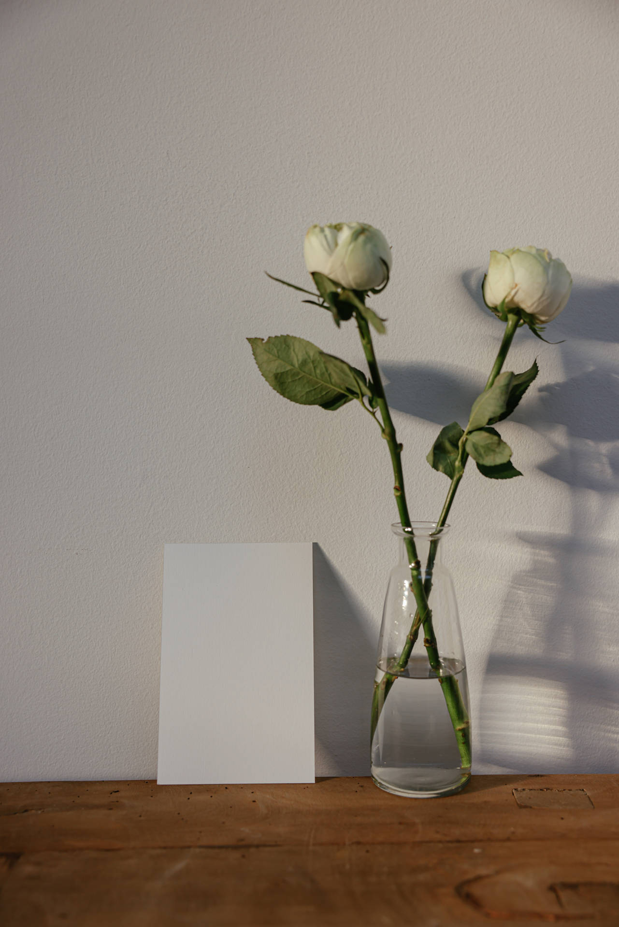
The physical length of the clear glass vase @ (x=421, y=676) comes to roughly 16.9 centimeters.
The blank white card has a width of 9.9 centimeters.
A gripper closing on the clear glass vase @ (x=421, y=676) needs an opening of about 5.5 centimeters.
